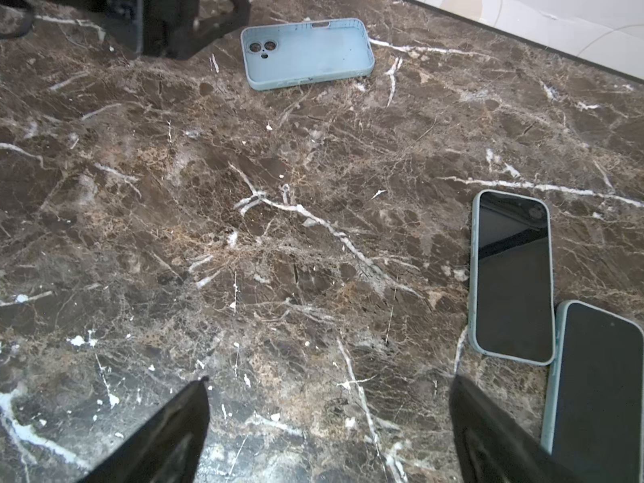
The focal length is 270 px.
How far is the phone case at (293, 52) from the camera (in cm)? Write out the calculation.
Actual span ~ 15.2 cm
Opposite edges: (244, 60), (369, 42)
Span in pixels = sqrt((369 - 244)**2 + (60 - 42)**2) = 126 px
Depth = focal length * actual span / span in pixels = 270 * 15.2 / 126 = 32.6 cm
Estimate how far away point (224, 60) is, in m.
0.315
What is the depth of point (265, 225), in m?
0.264
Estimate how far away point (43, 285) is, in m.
0.237
